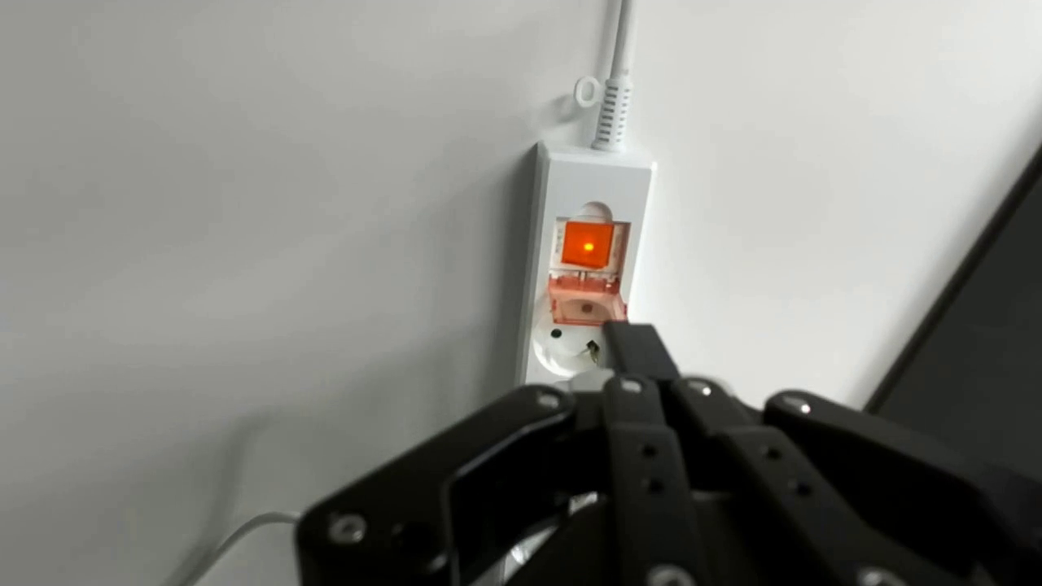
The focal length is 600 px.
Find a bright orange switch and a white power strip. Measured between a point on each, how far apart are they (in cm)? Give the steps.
Bright orange switch: pixel (588, 237), depth ≈ 26.5 cm
White power strip: pixel (591, 181), depth ≈ 24.9 cm
Offset in the image plane ≈ 2.2 cm
Depth offset = 26.5 - 24.9 = 1.6 cm
Total distance = sqrt(offset in the image plane^2 + depth offset^2) = sqrt(2.2^2 + 1.6^2) = 2.7 cm
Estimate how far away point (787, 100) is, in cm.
27.8
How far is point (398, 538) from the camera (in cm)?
8.6
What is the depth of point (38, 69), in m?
0.255
